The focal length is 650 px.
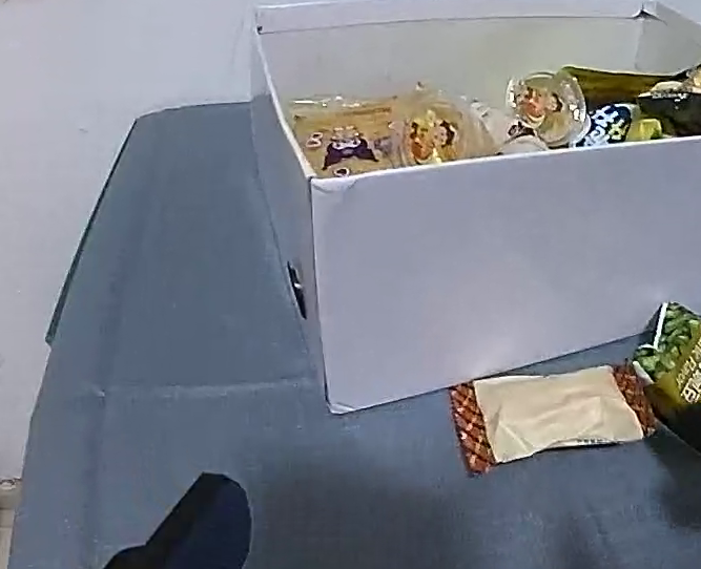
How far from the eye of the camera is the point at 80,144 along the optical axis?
0.528 m

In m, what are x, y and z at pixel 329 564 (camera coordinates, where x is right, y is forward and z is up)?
(-0.012, 0.226, -0.103)

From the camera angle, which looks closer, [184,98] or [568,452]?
[568,452]

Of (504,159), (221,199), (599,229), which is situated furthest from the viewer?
(221,199)

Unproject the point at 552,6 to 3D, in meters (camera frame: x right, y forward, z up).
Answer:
(0.125, 0.385, 0.186)

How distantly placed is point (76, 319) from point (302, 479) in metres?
0.161

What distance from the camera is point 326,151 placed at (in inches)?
12.18

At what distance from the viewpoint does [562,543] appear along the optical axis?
22.5cm

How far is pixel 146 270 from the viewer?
1.169ft

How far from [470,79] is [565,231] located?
202mm

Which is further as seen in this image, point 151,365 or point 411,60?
point 411,60

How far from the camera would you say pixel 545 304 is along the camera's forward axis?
267mm

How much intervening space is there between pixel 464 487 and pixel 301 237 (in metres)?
0.118

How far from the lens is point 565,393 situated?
24.9 centimetres

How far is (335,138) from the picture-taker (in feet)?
1.037

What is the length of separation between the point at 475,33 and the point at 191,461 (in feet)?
0.987

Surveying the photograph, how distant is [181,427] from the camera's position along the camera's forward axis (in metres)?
0.276

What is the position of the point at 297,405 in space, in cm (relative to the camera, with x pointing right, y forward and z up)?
(-2.4, 28.3, -5.3)

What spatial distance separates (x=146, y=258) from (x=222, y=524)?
285mm

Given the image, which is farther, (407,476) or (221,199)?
(221,199)

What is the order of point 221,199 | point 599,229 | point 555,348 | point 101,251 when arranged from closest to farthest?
point 599,229
point 555,348
point 101,251
point 221,199

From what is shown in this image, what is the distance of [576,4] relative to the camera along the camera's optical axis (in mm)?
387

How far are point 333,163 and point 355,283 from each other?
91mm
